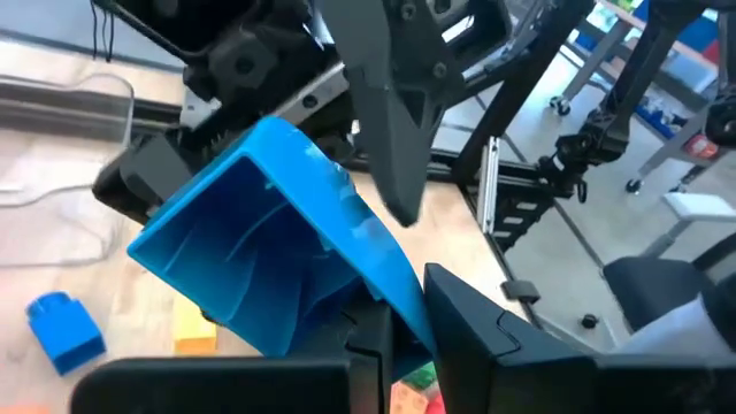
Q1. Say whether pixel (477, 129) is located less than 1 ft from the camera that shot this. (Y/N)
A1. N

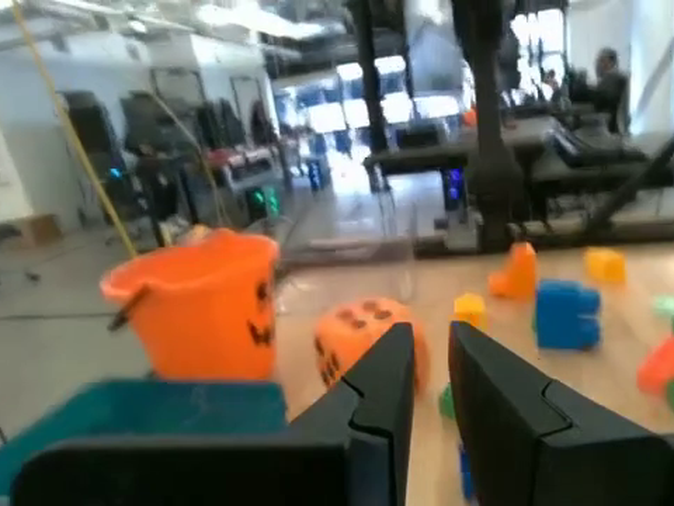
Q2. Say whether pixel (65, 284) is located less than 6 ft from the camera that shot this. (Y/N)
A2. N

